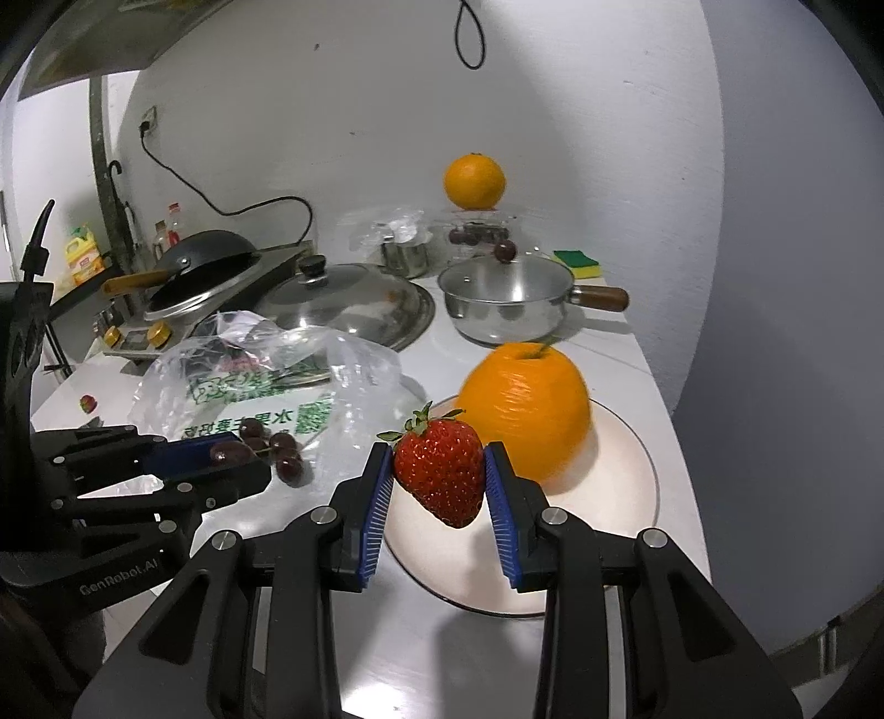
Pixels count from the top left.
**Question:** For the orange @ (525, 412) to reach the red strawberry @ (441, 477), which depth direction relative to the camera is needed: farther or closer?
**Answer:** closer

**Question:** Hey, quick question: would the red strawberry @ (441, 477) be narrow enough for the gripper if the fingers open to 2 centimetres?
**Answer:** no

